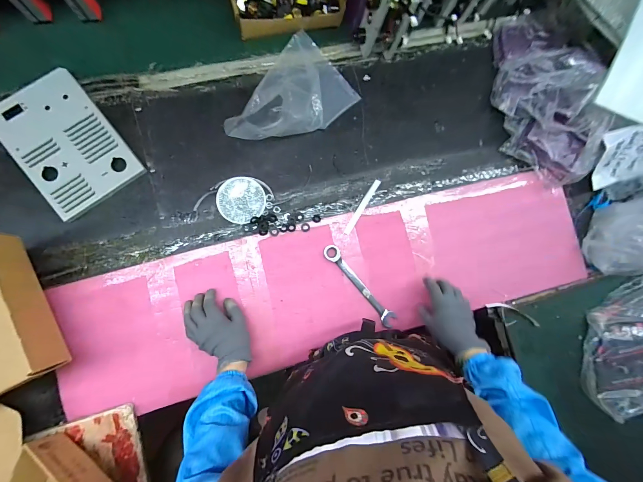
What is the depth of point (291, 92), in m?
0.596
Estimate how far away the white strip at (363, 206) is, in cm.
62.4
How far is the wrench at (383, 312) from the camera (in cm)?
60.1
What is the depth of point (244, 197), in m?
0.590
